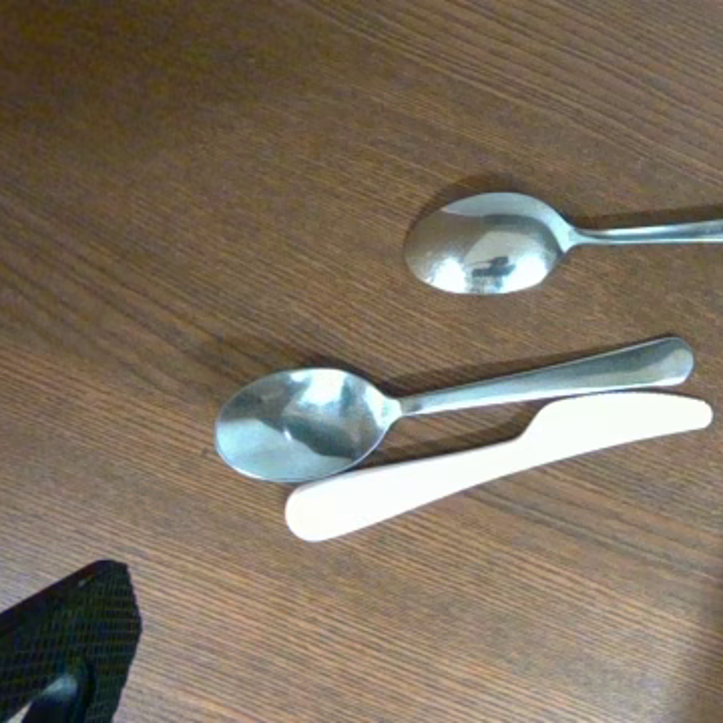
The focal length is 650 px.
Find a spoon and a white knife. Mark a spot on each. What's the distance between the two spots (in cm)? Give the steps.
Spoon: pixel (485, 248), depth ≈ 26.5 cm
White knife: pixel (342, 503), depth ≈ 24.7 cm
Difference in the image plane ≈ 11.4 cm
Depth difference = 26.5 − 24.7 = 1.8 cm
Distance = √(difference in the image plane² + depth difference²) = √(11.4² + 1.8²) = 11.5 cm
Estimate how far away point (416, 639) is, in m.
0.25
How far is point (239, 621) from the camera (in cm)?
24.2
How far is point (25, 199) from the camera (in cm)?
25.5
